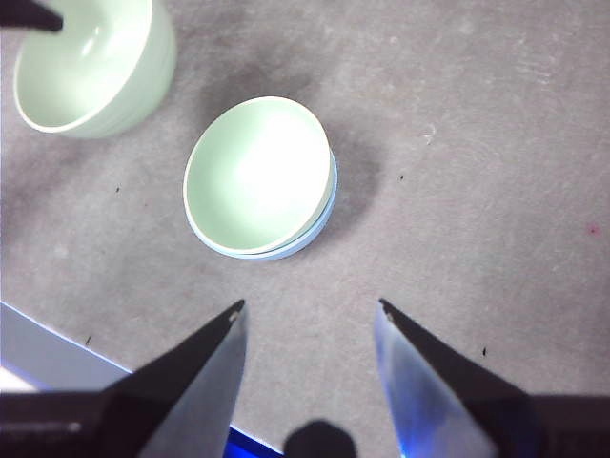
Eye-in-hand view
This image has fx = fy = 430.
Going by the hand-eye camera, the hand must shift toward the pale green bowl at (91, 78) up.
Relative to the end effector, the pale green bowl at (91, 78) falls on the left.
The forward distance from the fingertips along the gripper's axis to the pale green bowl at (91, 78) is 33.4 centimeters.
